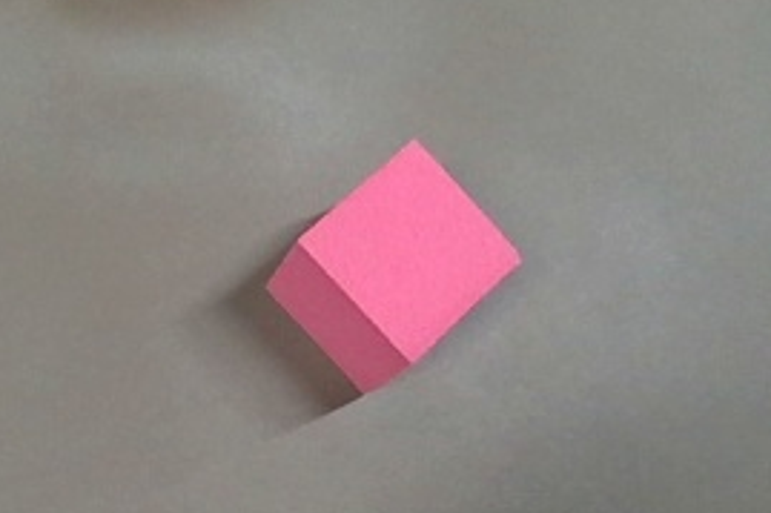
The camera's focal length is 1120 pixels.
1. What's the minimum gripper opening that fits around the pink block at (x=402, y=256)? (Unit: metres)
roughly 0.077 metres
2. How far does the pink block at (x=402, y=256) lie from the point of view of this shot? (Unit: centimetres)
roughly 39.3 centimetres
